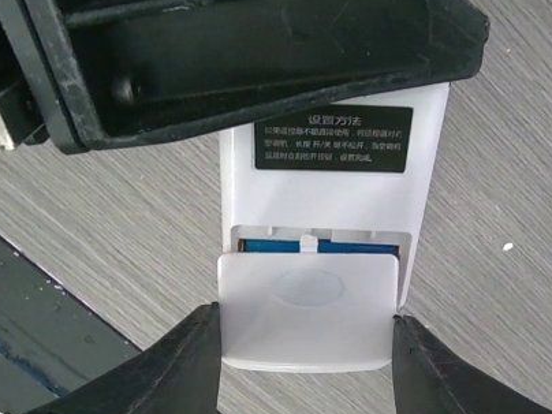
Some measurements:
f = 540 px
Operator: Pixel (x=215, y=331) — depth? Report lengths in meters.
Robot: 0.128 m
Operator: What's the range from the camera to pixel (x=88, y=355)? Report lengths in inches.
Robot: 12.5 in
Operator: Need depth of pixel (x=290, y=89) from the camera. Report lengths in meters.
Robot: 0.110 m
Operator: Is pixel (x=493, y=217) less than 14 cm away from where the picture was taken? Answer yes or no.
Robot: No
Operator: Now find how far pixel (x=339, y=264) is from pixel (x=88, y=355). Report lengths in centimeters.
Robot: 22.9 cm
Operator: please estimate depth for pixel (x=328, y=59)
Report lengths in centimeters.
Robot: 10.8 cm
